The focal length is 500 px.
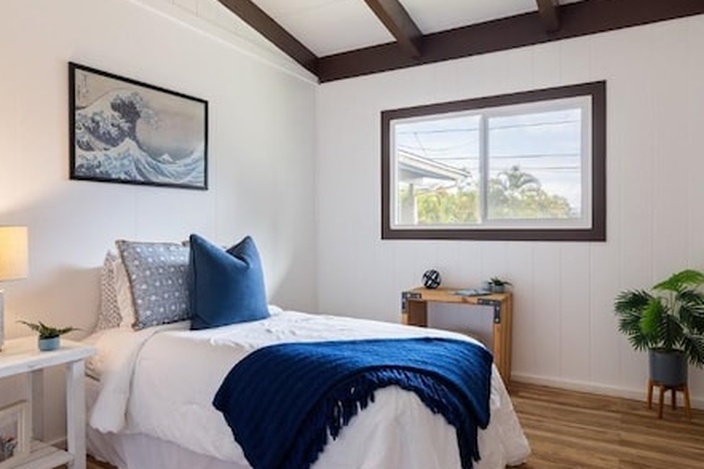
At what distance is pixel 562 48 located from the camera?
141 inches

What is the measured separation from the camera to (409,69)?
4220 millimetres

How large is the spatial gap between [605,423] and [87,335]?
303 centimetres

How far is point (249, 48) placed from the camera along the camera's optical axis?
3.90m

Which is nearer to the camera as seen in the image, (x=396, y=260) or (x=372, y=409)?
(x=372, y=409)

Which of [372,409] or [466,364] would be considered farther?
[466,364]

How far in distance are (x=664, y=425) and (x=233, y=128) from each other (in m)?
3.46

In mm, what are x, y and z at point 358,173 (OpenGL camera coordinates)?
(60, 559, -4515)

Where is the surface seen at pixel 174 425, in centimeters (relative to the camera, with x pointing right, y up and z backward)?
(-77, -83, -219)

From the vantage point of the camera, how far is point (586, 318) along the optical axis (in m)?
3.54

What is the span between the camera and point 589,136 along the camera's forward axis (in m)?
3.54

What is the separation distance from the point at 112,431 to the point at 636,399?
320 cm

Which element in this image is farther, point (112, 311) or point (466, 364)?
point (112, 311)

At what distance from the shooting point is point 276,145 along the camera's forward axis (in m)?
4.24

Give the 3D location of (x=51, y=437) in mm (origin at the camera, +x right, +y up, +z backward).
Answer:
(-1572, -1065, -2650)

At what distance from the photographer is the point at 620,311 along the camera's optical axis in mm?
3165

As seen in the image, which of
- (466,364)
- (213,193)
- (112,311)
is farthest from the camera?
(213,193)

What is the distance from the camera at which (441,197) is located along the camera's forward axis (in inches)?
166

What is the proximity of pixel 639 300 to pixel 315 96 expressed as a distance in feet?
10.5

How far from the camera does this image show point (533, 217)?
3.79m

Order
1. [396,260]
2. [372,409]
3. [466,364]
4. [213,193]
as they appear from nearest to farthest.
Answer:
[372,409] → [466,364] → [213,193] → [396,260]

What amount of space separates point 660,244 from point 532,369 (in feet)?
4.12

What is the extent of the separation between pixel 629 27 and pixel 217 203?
123 inches
